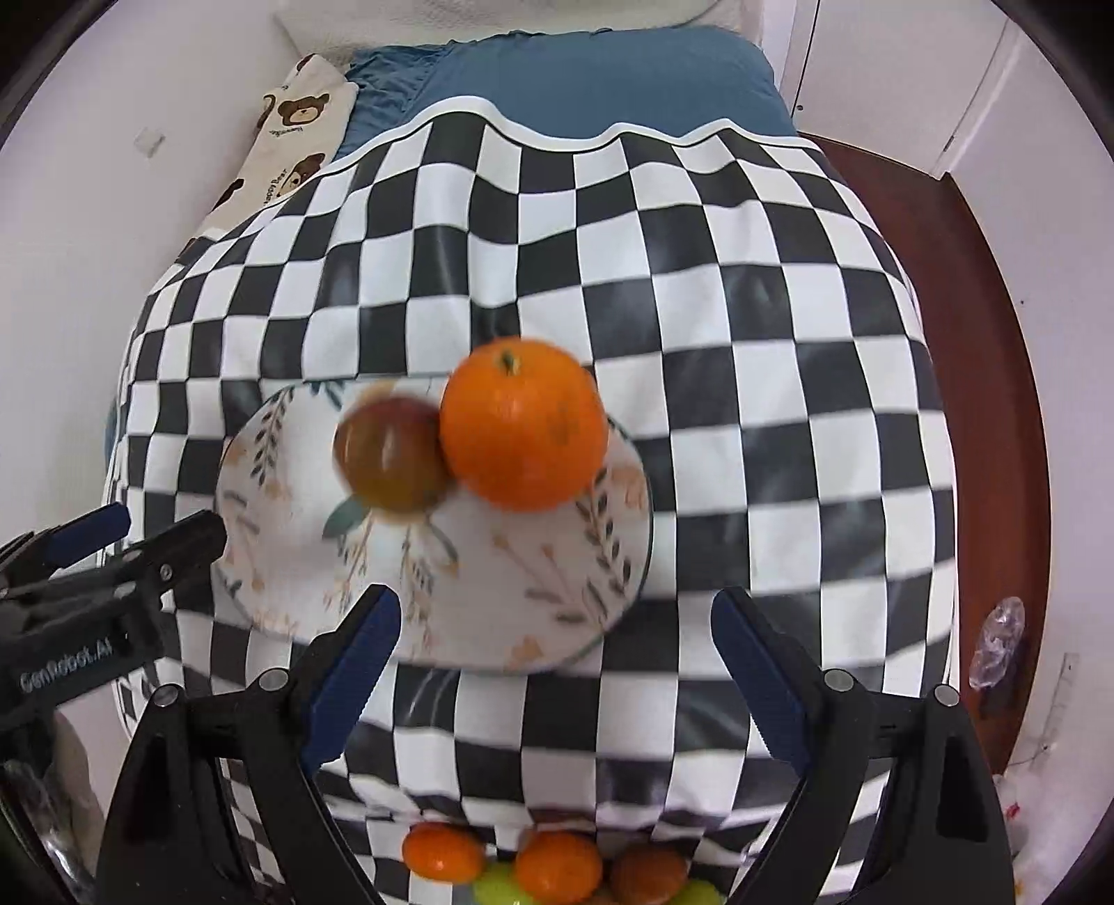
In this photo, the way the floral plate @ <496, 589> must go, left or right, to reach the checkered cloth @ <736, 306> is right.
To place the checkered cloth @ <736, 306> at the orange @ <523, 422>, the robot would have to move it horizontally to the left in the image.
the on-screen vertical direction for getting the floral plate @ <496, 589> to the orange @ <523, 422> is up
